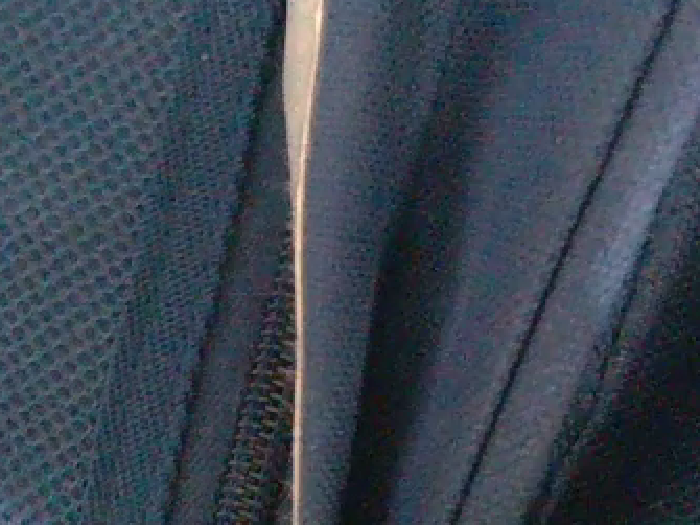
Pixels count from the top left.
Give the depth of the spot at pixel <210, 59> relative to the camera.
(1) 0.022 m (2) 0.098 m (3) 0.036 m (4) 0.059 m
(2) 0.098 m
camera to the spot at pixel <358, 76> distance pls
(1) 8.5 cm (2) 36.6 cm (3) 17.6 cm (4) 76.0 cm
(1) 8.5 cm
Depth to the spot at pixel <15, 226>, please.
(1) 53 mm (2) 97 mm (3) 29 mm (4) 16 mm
(2) 97 mm
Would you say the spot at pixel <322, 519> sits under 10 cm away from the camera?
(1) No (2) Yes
(2) Yes
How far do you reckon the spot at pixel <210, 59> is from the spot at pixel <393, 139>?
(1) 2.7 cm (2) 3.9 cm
(1) 2.7 cm
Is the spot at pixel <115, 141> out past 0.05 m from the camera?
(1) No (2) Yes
(2) Yes
